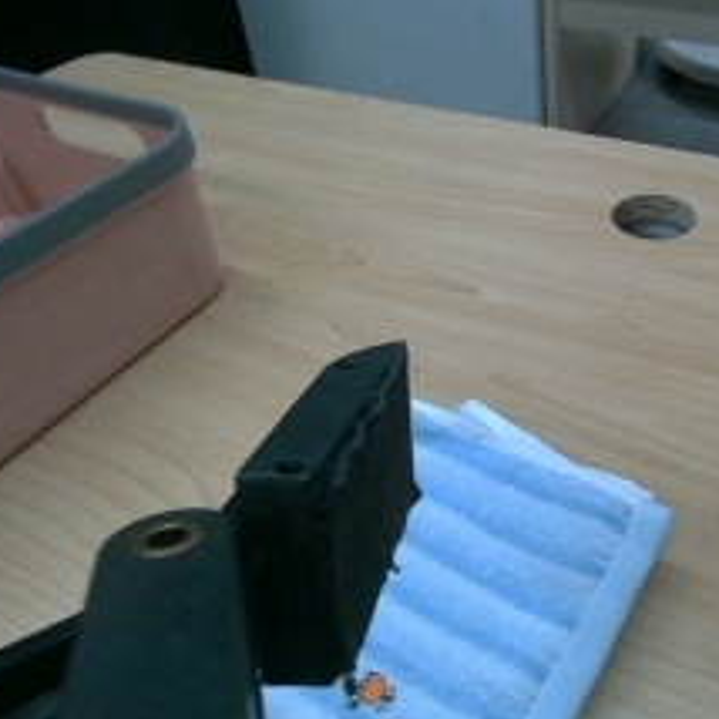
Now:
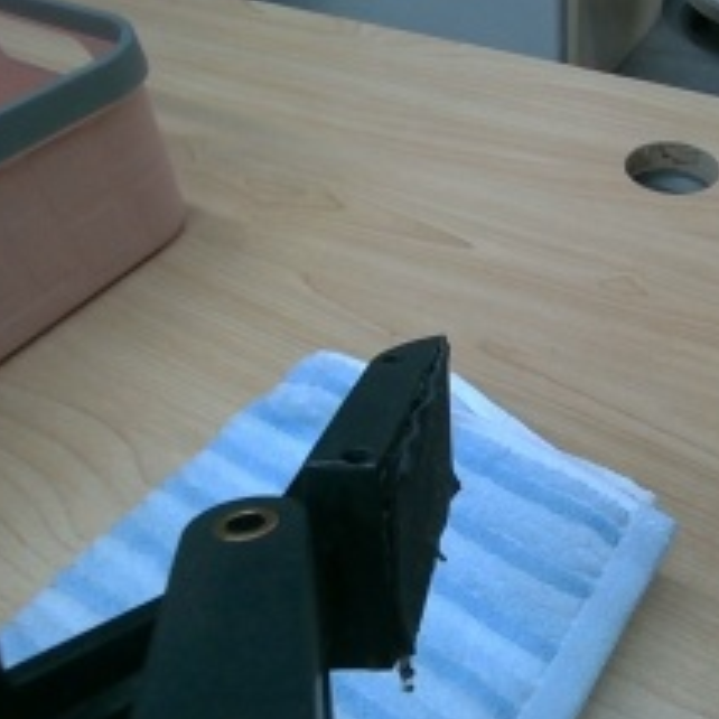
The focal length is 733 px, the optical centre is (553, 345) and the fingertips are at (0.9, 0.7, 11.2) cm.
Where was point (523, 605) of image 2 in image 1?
[548, 587]
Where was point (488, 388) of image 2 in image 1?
[505, 413]
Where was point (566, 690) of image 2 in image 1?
[587, 655]
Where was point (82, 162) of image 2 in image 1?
[143, 233]
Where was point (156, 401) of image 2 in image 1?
[211, 437]
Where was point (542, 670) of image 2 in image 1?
[568, 637]
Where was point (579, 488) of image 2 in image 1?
[589, 489]
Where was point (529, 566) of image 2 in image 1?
[551, 555]
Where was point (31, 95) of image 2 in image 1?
[104, 179]
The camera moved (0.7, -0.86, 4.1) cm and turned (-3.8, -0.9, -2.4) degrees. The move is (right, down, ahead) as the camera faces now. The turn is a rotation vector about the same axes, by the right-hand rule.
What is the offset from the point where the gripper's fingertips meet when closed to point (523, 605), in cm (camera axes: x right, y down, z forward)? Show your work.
Match in image 1: (548, 587)
Lens distortion: small
With the camera's turn undone = (548, 587) rotated by (3.8, 0.9, 2.4) degrees = (551, 534)
Shift in y = 534 − 605 = -71 px
Pixels from centre = 534 − 345 = 189 px
Depth = (focal length × move down − pixels from centre × move ahead) / shift = (733 × (-0.86) − 189 × 4.1) / (-71) = (-630.38 − 774.9) / (-71) = -1405.28 / (-71) = 19.8 cm
Right of the camera = (x − centre x) × depth / focal length = (523 − 553) × 19.8 / 733 = -0.8 cm
Down from the camera = (y − centre y) × depth / focal length = (605 − 345) × 19.8 / 733 = 7.0 cm
Offset = (right, down, depth) − fingertips = (-0.8, 7.0, 19.8) − (0.9, 0.7, 11.2) = (-1.7, 6.3, 8.6) cm
Between the fingers? no
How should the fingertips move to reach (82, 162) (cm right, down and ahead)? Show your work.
Match in image 1: (143, 233)
Lens distortion: small
With the camera's turn undone = (143, 233) rotated by (3.8, 0.9, 2.4) degrees = (159, 167)
Shift in x = 159 − 82 = 77 px
Pixels from centre = 159 − 553 = -394 px
Depth = (focal length × move right − pixels from centre × move ahead) / shift = (733 × 0.7 − (-394) × 4.1) / 77 = (513.1 − (-1615.4)) / 77 = 2128.5 / 77 = 27.6 cm
Right of the camera ≈ -17.9 cm
Down from the camera ≈ -7.0 cm
Offset = (right, down, depth) − fingertips = (-17.9, -7.0, 27.6) − (0.9, 0.7, 11.2) = (-18.8, -7.7, 16.4) cm
Between the fingers? no
